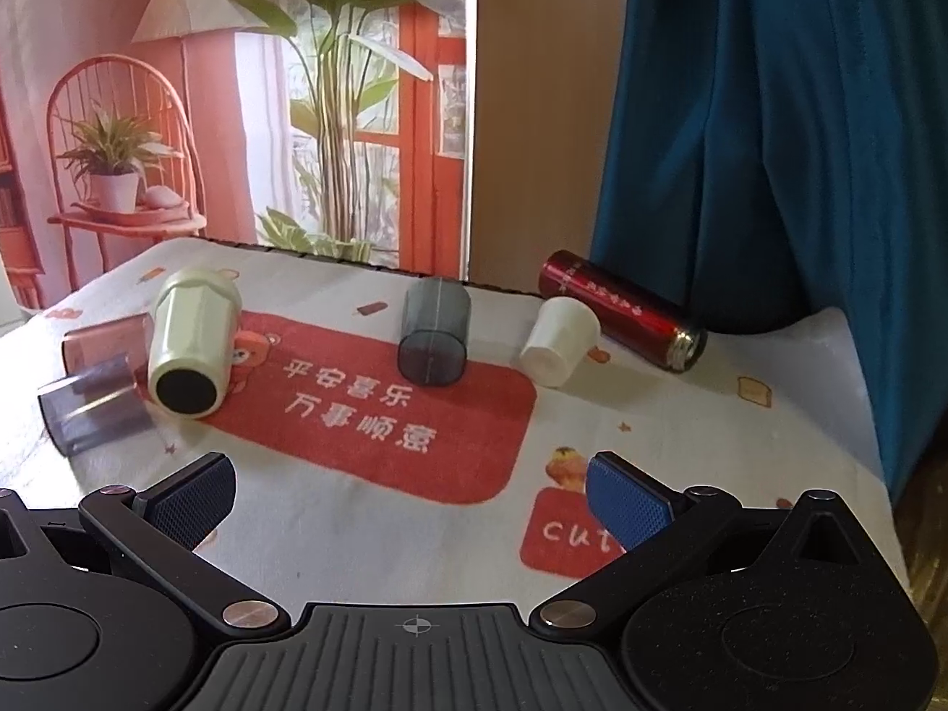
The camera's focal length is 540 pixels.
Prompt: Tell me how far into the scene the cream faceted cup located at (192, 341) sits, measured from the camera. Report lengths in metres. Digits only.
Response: 0.429

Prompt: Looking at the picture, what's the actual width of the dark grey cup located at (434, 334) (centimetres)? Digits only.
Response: 6.1

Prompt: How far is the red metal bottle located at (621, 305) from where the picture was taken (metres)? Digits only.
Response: 0.521

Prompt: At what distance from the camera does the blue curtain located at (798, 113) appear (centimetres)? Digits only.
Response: 34.3

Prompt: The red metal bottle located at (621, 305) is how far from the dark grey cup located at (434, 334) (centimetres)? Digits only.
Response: 20.0

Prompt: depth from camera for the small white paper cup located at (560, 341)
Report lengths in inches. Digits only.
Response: 18.4

